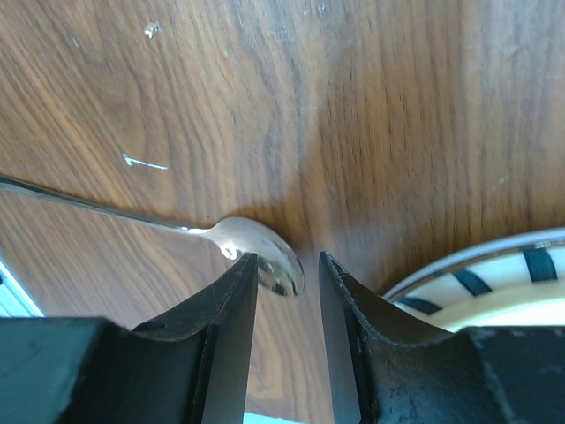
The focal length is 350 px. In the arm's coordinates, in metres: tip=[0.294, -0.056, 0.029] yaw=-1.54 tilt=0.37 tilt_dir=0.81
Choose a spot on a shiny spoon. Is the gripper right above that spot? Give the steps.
Shiny spoon: pixel (238, 236)
Spot straight below the gripper: (299, 228)
Error right in the picture ≈ -0.029 m
Error up in the picture ≈ -0.007 m
Picture right, in the arm's axes = (cos(yaw), sin(yaw)) = (cos(-1.54), sin(-1.54)) = (0.031, -1.000)
Picture up, in the arm's axes = (-sin(yaw), cos(yaw)) = (1.000, 0.031)
Move = error right · picture right + error up · picture up = -0.029 · (0.031, -1.000) + (-0.007) · (1.000, 0.031) = (-0.008, 0.029) m
Target = tip + move = (0.294, -0.056) + (-0.008, 0.029) = (0.286, -0.027) m
Length of the move = √((-0.008)² + 0.029²) = 0.030 m
Lined up (within 0.02 m)? 0.030 ≥ 0.02, so no
